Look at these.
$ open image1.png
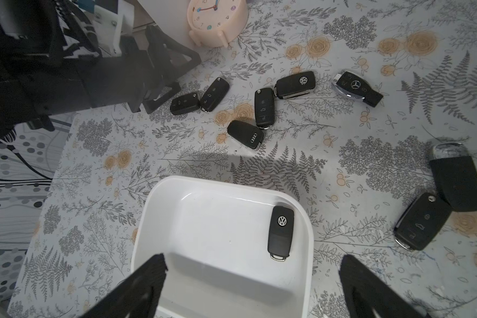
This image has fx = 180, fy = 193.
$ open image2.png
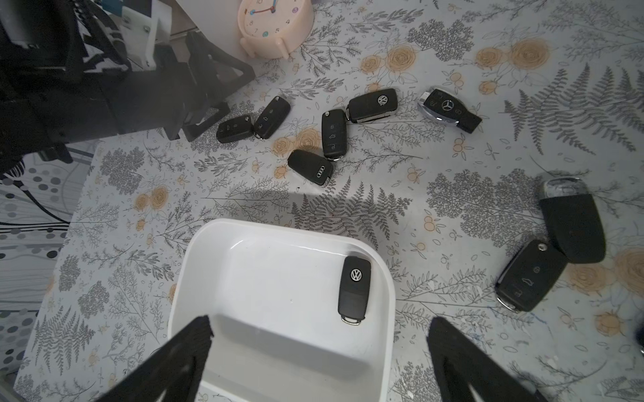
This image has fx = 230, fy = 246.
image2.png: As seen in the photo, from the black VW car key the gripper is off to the left.
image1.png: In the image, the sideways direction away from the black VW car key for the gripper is left.
